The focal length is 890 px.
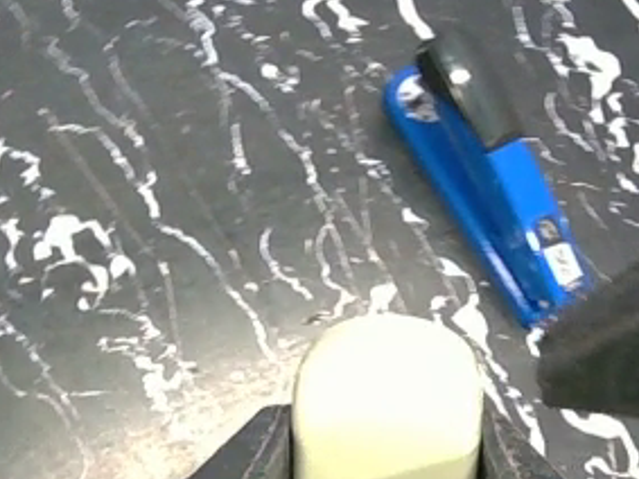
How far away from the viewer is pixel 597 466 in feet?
1.415

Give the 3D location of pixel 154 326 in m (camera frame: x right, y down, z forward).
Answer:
(-0.074, 0.040, 0.409)

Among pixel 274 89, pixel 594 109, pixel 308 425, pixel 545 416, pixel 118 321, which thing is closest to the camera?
pixel 308 425

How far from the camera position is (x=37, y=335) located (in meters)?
0.397

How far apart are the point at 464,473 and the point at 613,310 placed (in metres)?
0.043

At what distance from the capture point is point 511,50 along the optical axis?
1.685ft

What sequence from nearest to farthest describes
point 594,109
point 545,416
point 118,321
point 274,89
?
point 118,321 < point 545,416 < point 274,89 < point 594,109

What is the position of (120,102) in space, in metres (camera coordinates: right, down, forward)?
(-0.095, -0.065, 0.447)

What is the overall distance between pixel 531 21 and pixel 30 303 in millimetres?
322

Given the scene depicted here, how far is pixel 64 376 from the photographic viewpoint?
15.45 inches

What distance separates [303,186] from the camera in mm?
453

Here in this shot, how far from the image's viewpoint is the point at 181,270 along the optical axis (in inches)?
16.61

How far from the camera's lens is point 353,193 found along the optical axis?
45.7 cm

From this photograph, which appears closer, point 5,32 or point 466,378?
point 466,378

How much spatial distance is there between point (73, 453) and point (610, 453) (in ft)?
0.855

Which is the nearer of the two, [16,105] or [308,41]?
[16,105]

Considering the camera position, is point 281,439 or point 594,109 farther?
point 594,109

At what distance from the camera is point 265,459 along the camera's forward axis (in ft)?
0.381

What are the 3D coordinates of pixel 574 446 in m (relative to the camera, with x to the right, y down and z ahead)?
(0.129, 0.104, 0.433)

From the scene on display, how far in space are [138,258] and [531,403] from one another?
20.5cm

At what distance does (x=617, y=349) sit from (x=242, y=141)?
329mm

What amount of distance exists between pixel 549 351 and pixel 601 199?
35.8cm

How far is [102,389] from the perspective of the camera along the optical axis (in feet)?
1.292
